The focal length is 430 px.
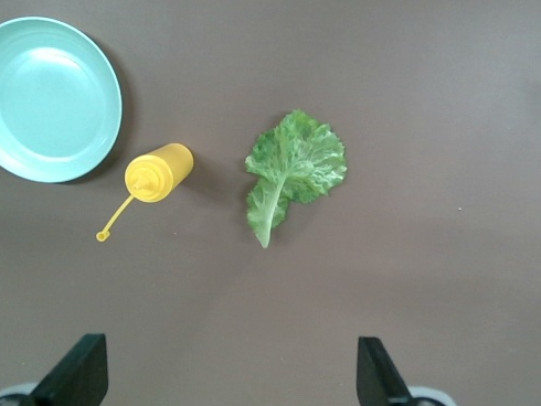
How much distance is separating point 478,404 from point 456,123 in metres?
0.415

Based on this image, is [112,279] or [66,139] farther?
[112,279]

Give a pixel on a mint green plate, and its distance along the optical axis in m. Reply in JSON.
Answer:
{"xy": [42, 97], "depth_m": 0.532}

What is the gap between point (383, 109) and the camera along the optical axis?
53.8cm

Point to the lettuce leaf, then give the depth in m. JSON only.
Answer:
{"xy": [294, 171], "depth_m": 0.535}

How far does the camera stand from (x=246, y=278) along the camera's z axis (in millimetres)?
592

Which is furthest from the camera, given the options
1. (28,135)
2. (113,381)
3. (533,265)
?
(113,381)

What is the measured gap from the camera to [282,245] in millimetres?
581

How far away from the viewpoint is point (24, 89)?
52.9 cm

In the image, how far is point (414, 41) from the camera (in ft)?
1.701

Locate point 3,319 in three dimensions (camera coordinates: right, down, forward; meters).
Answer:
(-0.385, 0.168, 0.611)

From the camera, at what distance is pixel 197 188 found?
1.849 ft

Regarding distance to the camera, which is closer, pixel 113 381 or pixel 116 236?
pixel 116 236

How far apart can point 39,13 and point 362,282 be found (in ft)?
1.781

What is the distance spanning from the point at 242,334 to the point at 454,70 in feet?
1.481

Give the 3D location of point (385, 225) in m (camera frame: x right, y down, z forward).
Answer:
(0.154, 0.030, 0.573)

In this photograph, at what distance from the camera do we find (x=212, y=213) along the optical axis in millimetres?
572

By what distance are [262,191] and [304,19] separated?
0.217 metres

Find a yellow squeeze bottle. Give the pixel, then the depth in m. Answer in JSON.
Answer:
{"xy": [160, 173], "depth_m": 0.411}

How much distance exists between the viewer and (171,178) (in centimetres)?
42.9
